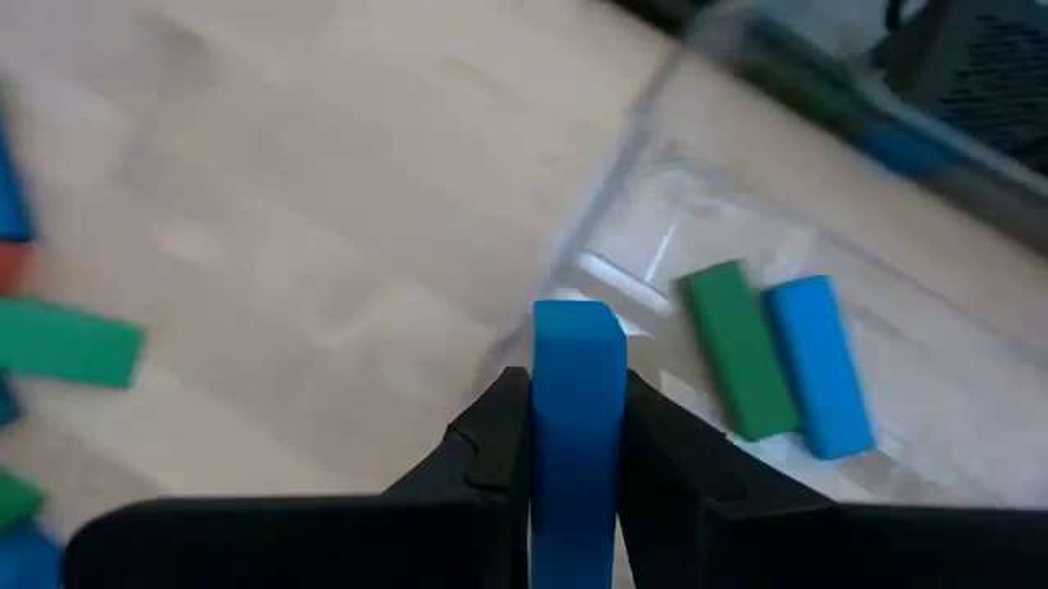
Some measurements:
Which would be the incorrect pick if the instruction was 'take the one on the left in this view', the blue block at (x=803, y=301) or the small green block at (x=20, y=496)? the blue block
If I'm looking into the lens and want the small green block at (x=20, y=496) moved next to the blue block at (x=803, y=301), do I move it to my right or left? left
